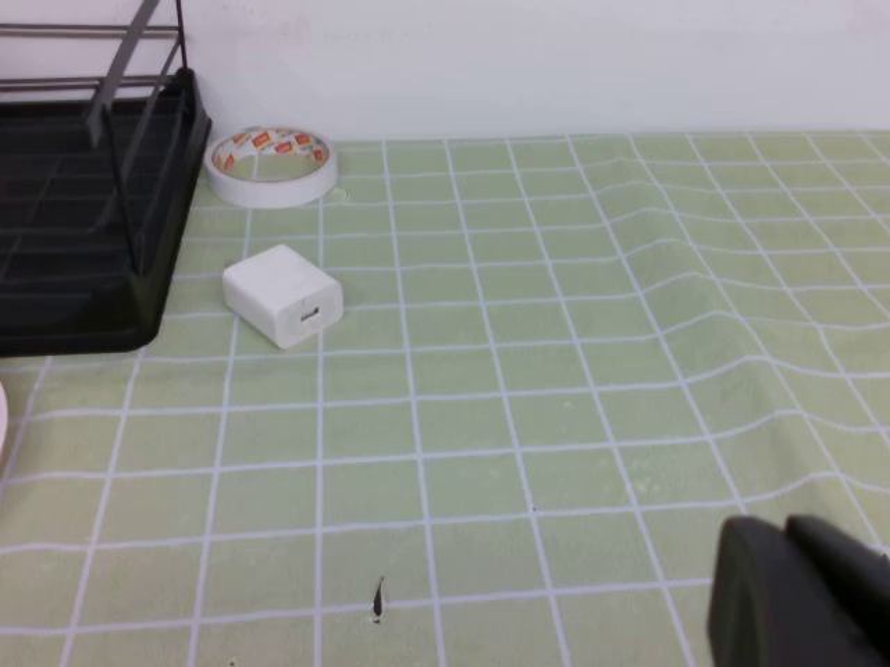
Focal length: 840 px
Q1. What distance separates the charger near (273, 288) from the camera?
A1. ~46.8 cm.

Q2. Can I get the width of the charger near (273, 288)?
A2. ~6.1 cm.

